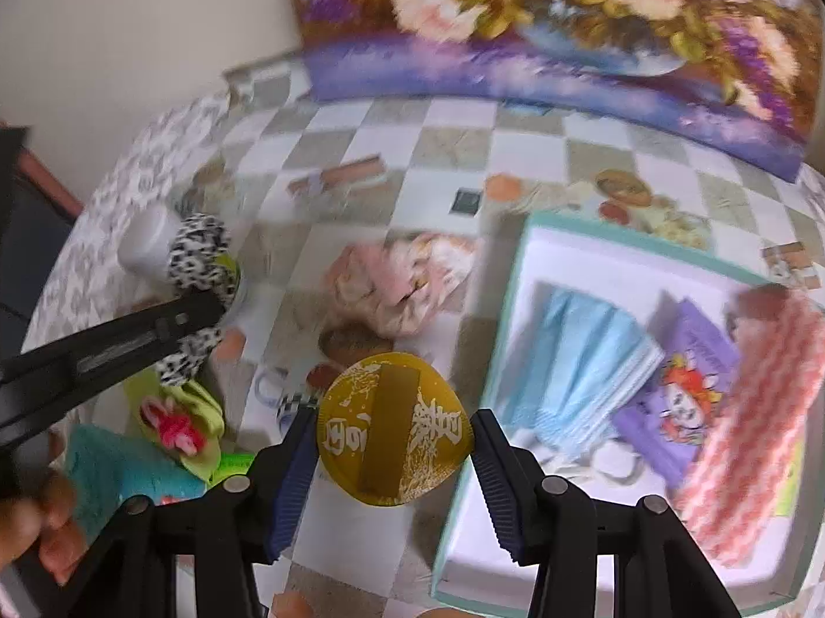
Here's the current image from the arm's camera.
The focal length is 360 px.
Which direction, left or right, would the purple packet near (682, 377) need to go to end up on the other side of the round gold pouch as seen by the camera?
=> left
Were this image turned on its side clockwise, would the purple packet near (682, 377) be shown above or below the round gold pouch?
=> below
